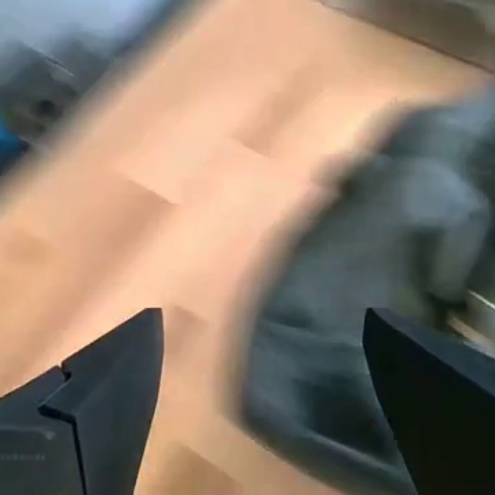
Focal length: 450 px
Gripper aimed at the blurred hat located at (400, 277), within 0.05 metres? Yes or no?
No.
Along the gripper's pointing direction, would the blurred hat located at (400, 277) lie beyond a 0.07 metres advance? Yes or no?
Yes.
